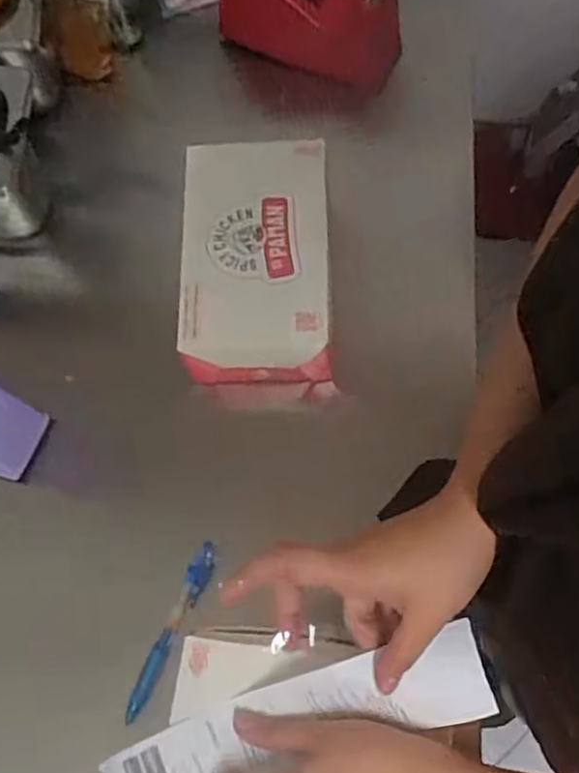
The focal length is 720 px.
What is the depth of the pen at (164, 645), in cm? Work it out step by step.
Edges: (214, 545), (125, 724)
True span parallel to the image plane ~ 14.2 cm
Span in the image = sqrt((214 - 125)**2 + (724 - 545)**2) = 200 px
Distance = focal length * true span / span in the image = 720 * 14.2 / 200 = 51.1 cm
